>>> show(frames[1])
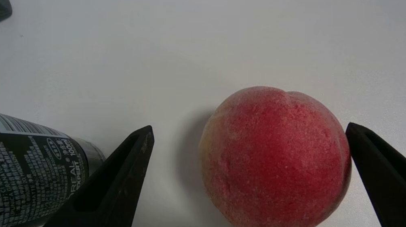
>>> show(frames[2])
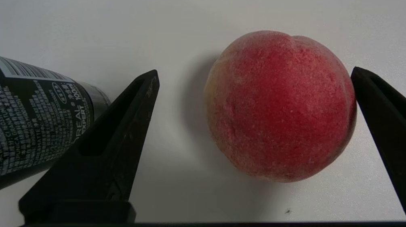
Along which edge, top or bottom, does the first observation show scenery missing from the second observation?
top
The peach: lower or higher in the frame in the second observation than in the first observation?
higher
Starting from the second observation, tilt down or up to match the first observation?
up
